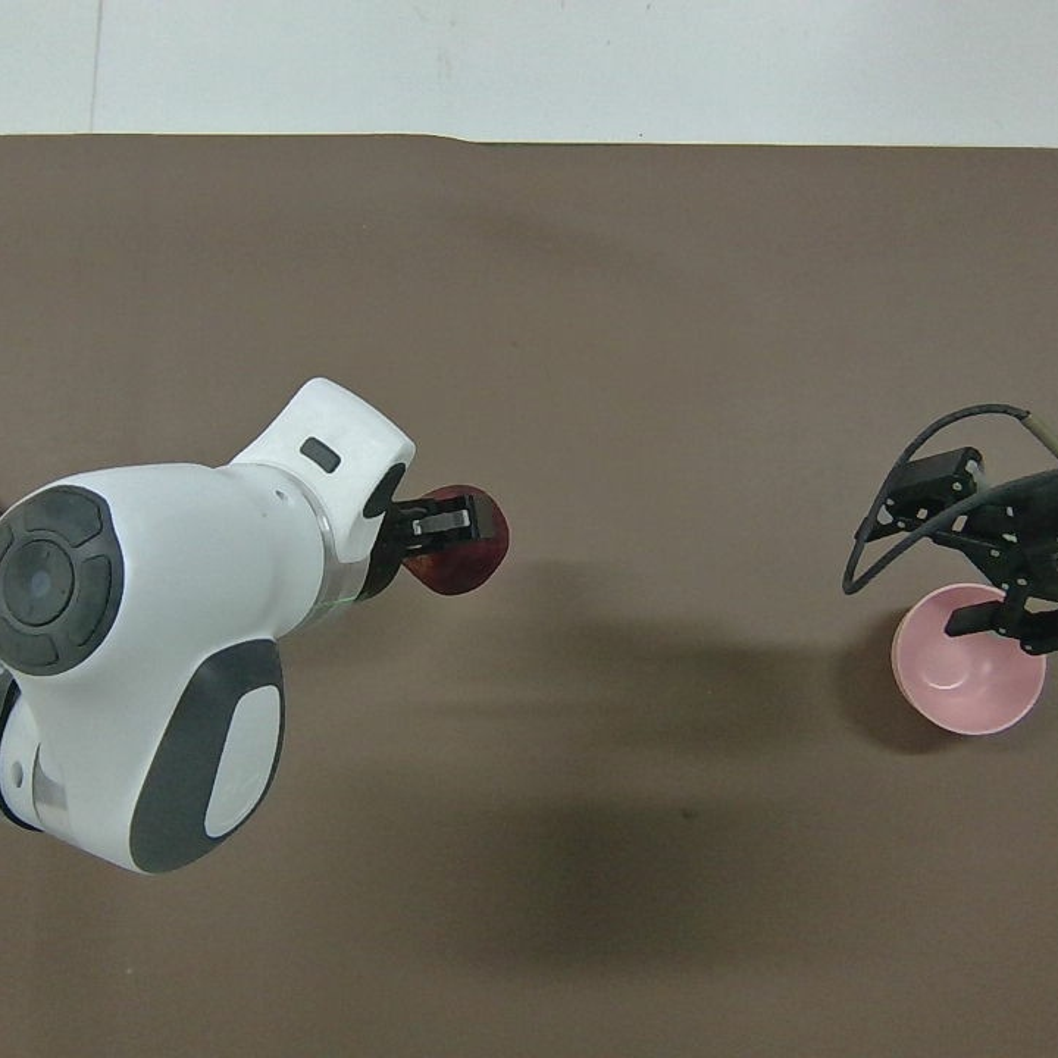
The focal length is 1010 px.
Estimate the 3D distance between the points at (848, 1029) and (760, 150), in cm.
76.9
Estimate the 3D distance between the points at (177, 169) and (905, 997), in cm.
96.0
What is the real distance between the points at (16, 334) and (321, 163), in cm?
31.2
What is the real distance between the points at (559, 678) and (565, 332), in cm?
30.8
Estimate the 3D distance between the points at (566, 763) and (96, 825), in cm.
49.0
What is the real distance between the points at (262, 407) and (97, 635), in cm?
54.4
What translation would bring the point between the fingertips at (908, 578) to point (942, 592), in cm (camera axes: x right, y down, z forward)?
9.3, 2.0, 16.4
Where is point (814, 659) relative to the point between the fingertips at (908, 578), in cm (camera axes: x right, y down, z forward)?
-1.1, 7.8, 17.9
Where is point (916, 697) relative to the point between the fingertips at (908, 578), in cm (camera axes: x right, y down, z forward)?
7.0, 10.9, 16.4
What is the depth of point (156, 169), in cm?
92.6
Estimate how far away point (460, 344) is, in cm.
90.3
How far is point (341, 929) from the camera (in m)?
0.83
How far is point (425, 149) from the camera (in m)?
0.92
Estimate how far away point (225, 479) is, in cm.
44.5
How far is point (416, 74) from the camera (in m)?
0.94
